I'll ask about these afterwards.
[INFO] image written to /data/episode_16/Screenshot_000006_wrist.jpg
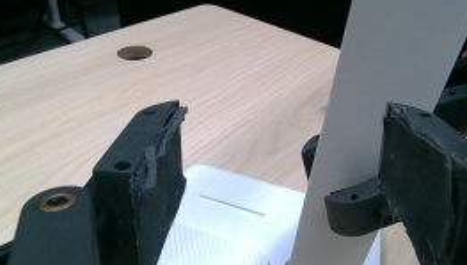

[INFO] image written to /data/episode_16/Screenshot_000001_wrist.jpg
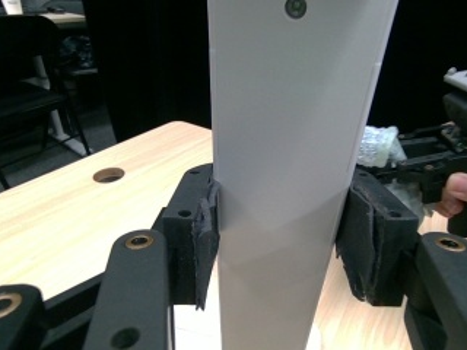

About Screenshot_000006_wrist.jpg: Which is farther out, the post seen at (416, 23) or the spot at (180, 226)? the spot at (180, 226)
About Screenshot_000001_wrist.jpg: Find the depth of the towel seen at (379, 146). 257 millimeters
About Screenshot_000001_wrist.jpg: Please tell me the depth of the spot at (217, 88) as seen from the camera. 77 millimeters
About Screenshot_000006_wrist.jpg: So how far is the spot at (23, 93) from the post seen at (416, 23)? 440 millimeters
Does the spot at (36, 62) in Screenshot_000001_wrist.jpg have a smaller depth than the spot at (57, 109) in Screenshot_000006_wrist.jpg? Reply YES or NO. NO
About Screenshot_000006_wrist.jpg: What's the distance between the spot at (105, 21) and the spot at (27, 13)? 385 millimeters
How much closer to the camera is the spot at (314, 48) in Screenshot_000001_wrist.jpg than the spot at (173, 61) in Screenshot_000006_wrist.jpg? 470 millimeters
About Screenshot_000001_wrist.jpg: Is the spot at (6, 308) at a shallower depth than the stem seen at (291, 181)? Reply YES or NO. YES
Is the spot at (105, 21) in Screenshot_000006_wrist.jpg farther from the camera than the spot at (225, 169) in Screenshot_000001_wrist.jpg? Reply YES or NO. YES
